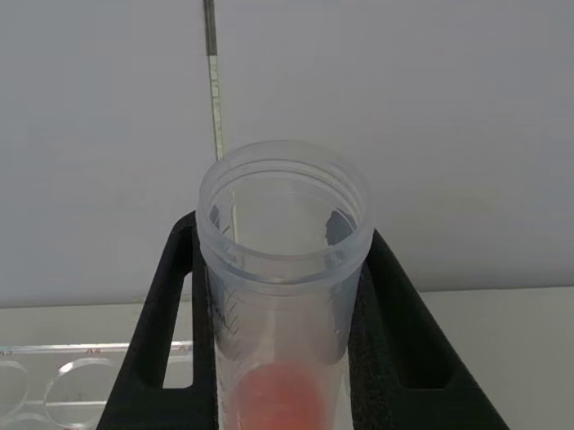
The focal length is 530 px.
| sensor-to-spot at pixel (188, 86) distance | 26 cm |
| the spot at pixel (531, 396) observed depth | 29 cm |
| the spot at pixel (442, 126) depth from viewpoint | 29 cm |
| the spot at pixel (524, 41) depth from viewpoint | 26 cm |
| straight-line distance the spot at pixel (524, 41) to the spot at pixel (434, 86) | 4 cm |
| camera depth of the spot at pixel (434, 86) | 27 cm |
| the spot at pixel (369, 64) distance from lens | 26 cm |
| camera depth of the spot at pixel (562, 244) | 34 cm |
